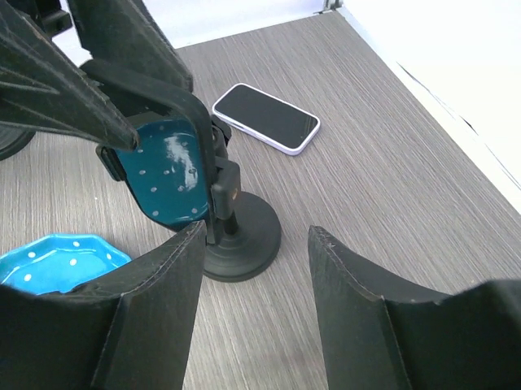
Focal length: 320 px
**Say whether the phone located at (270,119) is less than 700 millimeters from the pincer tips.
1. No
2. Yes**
2. Yes

